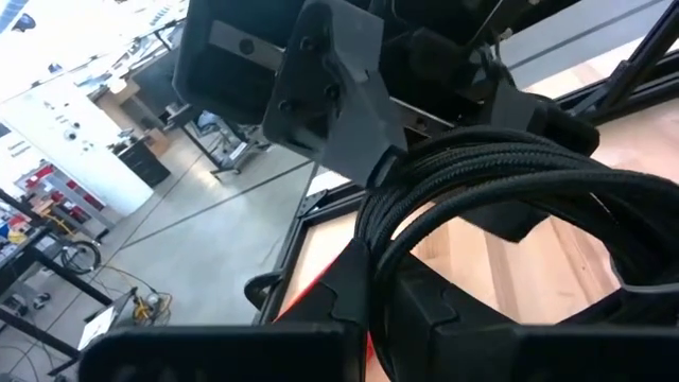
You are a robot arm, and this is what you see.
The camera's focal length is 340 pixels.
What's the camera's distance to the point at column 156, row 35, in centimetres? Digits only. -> 459.9
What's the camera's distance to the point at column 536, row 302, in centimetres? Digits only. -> 32.7
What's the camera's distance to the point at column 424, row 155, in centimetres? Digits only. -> 10.3
